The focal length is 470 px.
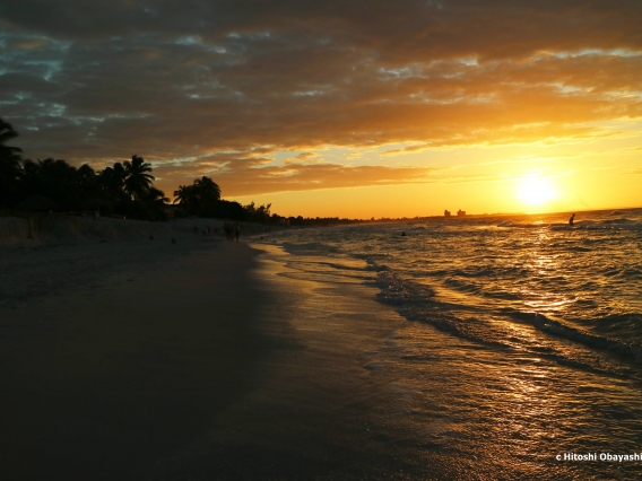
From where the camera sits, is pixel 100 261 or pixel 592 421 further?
pixel 100 261

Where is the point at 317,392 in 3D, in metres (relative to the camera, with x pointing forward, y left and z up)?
(4.95, 0.04, -1.61)

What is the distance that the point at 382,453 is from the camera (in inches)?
143

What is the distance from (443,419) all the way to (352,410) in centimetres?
85

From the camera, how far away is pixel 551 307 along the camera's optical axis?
1002cm

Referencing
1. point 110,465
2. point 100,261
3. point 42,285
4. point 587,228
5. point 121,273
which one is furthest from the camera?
point 587,228

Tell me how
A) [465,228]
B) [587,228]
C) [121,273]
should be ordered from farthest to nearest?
[465,228]
[587,228]
[121,273]

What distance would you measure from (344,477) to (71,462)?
1.88m

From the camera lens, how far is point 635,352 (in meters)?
6.45

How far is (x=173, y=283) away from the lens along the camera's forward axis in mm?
12727

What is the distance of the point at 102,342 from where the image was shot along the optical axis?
6.15 m

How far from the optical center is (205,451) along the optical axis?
3516mm

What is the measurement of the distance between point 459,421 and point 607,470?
1.19 meters

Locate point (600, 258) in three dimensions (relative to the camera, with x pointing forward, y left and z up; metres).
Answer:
(18.94, -11.37, -0.72)

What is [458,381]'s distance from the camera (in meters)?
5.47

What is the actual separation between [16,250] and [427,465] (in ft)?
90.0

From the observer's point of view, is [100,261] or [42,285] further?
[100,261]

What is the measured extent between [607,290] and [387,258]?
14.9 meters

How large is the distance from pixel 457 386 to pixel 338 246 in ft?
116

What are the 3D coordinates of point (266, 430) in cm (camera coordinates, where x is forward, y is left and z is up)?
(391, 46, -159)

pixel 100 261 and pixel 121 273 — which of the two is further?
pixel 100 261

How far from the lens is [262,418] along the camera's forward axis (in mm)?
4173

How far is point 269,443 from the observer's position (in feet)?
12.1
